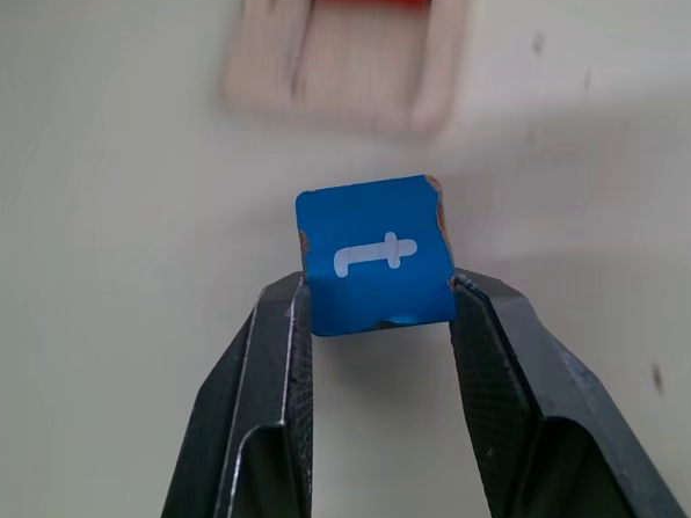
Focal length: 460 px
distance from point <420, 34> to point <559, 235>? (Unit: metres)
0.068 m
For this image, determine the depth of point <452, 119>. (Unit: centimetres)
12.3 cm
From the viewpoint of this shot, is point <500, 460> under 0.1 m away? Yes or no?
yes
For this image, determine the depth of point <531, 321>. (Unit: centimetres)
7.2 cm
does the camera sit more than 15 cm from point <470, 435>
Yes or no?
no
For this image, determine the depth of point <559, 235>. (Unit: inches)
4.5 in
